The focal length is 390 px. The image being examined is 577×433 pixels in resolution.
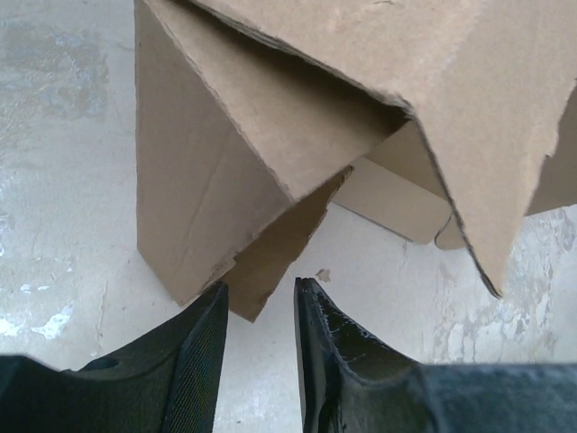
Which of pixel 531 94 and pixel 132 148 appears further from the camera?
pixel 132 148

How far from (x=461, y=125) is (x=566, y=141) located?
268 mm

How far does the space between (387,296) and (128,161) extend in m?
0.29

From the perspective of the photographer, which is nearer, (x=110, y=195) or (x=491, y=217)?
(x=491, y=217)

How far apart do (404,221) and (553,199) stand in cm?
14.1

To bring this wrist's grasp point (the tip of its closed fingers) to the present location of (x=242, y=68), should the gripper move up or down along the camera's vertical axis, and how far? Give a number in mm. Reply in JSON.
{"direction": "up", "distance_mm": 60}

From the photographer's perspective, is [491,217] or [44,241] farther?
[44,241]

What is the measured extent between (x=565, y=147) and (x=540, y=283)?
0.32 meters

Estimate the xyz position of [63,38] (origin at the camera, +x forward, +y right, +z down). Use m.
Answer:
(0.319, -0.187, -0.148)

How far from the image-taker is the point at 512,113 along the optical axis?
0.10 metres

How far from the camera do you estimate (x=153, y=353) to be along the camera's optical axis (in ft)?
0.27

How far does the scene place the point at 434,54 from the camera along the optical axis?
0.08 m

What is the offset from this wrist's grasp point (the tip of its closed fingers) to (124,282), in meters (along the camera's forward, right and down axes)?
(0.153, -0.119, 0.026)

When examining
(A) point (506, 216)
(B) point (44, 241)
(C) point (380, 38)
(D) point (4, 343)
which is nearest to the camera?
(C) point (380, 38)

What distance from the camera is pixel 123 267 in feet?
0.99

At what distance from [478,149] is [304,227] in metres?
0.24

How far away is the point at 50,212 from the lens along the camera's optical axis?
288 millimetres

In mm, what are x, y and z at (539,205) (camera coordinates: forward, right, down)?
(362, 237, -11)

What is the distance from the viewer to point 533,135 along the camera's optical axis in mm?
113

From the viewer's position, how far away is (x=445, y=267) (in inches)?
18.20

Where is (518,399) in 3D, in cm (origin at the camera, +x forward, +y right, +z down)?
(3.2, 1.9, 1.5)

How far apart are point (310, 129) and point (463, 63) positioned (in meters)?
0.04

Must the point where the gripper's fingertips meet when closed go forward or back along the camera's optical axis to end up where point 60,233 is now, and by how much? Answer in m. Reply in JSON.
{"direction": "forward", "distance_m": 0.140}

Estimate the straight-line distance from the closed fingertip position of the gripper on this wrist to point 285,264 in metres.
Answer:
0.17

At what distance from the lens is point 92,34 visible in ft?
1.08

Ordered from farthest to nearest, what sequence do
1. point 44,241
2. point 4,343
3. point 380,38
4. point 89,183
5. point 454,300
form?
point 454,300 → point 89,183 → point 44,241 → point 4,343 → point 380,38

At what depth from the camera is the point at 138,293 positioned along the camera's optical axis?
304 mm
